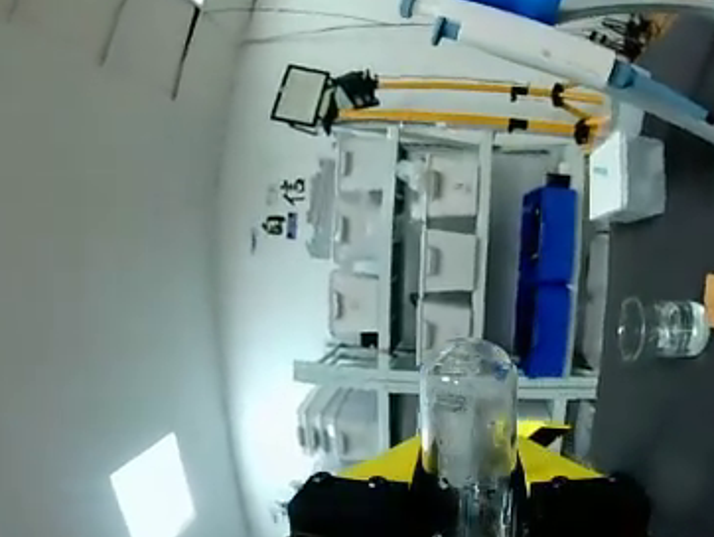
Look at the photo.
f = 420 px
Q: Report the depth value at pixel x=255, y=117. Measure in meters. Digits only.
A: 2.600
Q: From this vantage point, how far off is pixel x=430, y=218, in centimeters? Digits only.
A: 175.8
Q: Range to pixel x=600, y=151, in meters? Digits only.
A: 0.489
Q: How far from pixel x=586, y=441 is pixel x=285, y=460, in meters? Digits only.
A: 1.967
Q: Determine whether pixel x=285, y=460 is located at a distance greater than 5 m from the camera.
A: no
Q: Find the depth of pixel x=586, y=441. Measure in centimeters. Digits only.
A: 173.5
